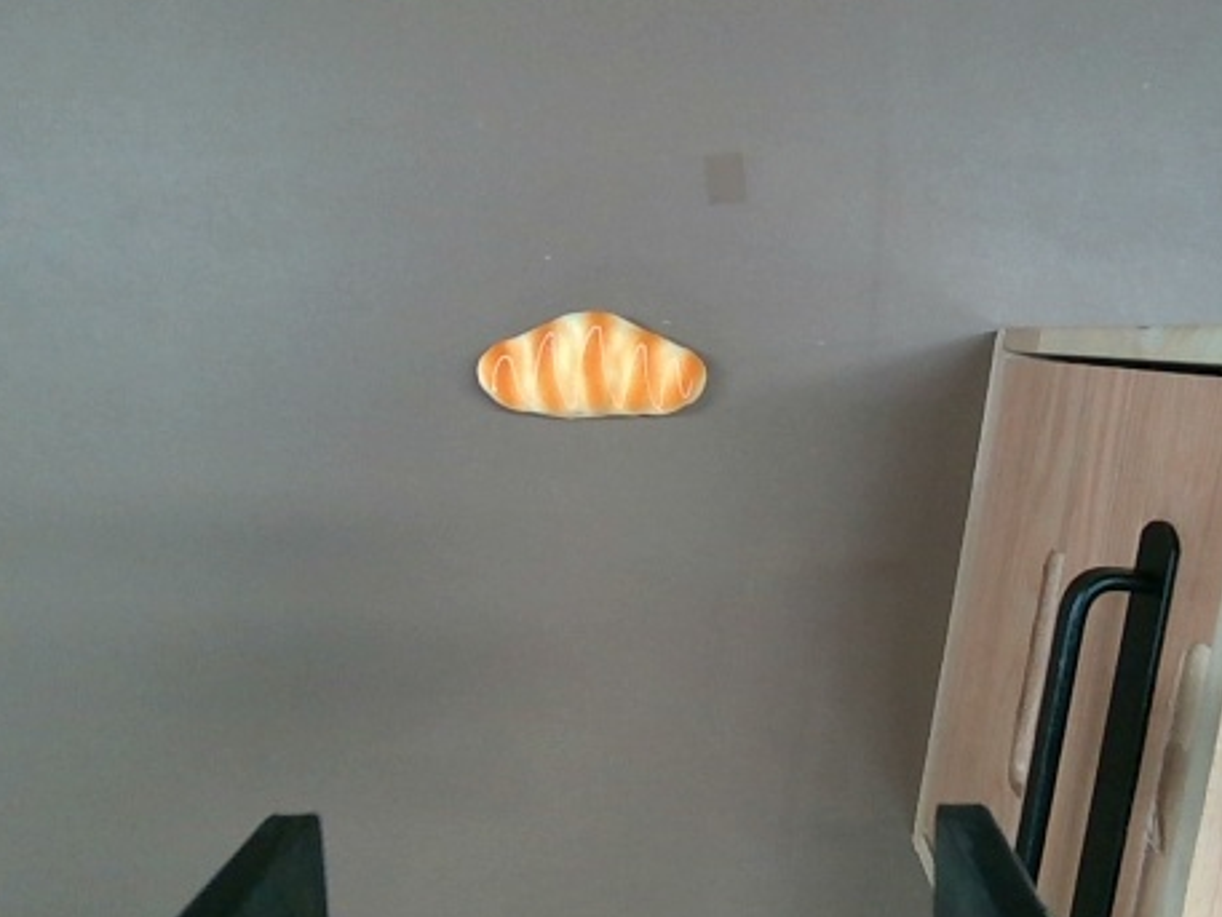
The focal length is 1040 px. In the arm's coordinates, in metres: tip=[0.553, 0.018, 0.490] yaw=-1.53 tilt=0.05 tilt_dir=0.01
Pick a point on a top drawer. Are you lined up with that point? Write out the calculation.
Top drawer: at (1073, 592)
Going straight down, the gripper lands at: (675, 439)
Error right in the picture ~ 0.156 m
Error up in the picture ~ -0.031 m
Picture right, in the arm's axes = (cos(yaw), sin(yaw)) = (cos(-1.53), sin(-1.53)) = (0.041, -0.999)
Picture up, in the arm's axes = (-sin(yaw), cos(yaw)) = (0.999, 0.041)
Move = error right * picture right + error up * picture up = 0.156 * (0.041, -0.999) + (-0.031) * (0.999, 0.041) = (-0.025, -0.157) m
Goal = tip + move = (0.553, 0.018) + (-0.025, -0.157) = (0.528, -0.139) m
Distance to move = sqrt((-0.025)**2 + (-0.157)**2) = 0.159 m
Lined up (within 0.02 m)? 0.159 >= 0.02, so no
